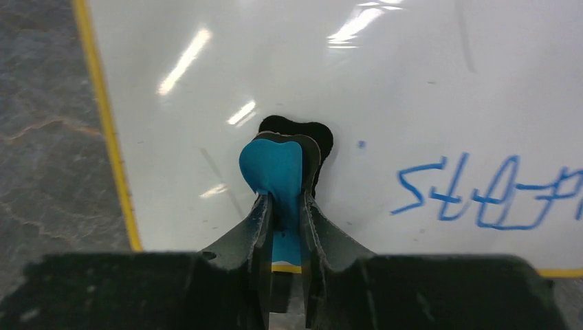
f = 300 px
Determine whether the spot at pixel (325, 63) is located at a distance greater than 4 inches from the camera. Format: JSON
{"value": true}

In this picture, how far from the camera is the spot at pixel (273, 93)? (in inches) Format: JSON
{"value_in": 5.8}

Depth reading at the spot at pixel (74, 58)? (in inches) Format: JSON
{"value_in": 11.4}

